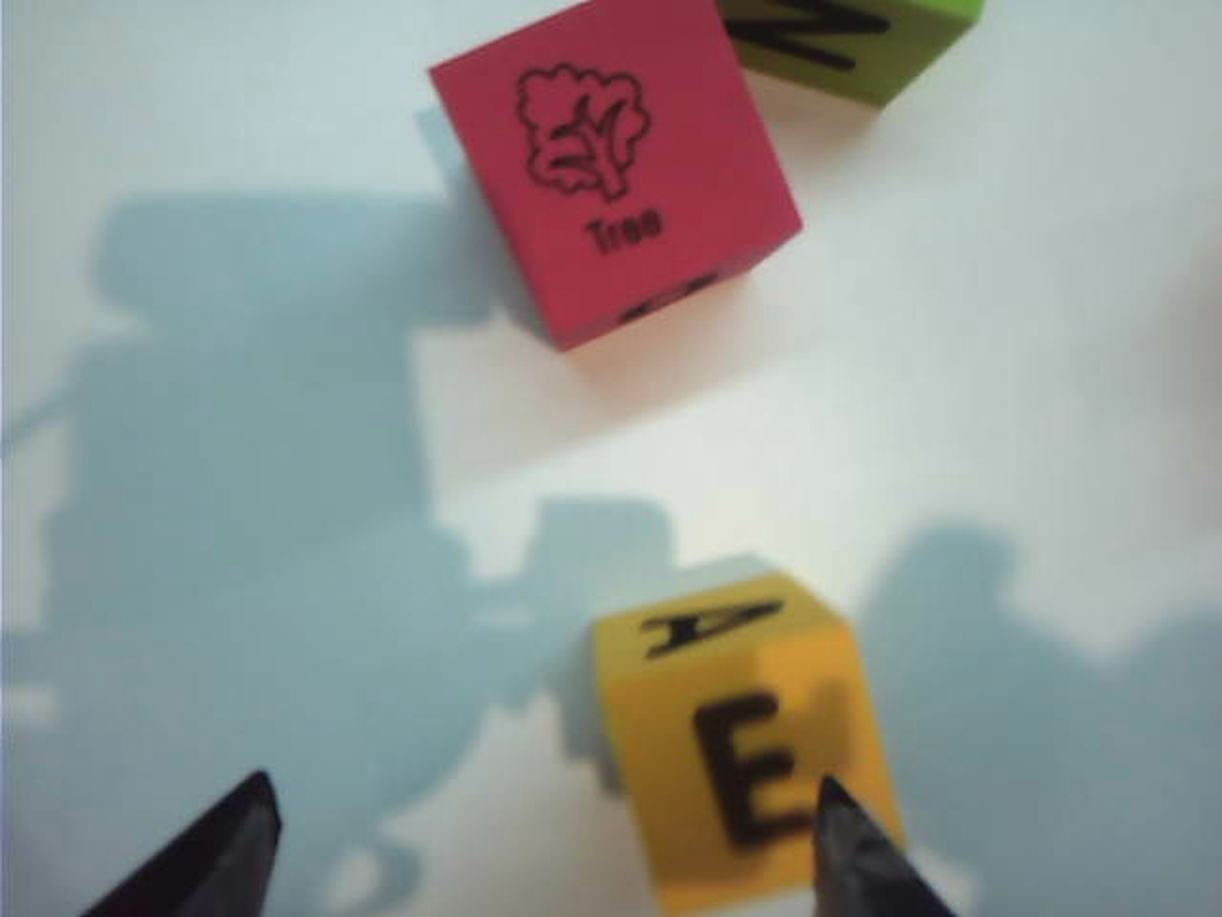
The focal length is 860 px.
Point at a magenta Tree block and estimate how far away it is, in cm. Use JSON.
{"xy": [611, 165], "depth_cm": 15.2}
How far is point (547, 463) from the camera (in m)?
0.208
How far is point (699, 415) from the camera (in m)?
0.208
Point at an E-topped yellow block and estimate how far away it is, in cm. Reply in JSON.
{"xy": [747, 755], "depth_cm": 16.6}
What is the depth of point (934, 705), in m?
0.218
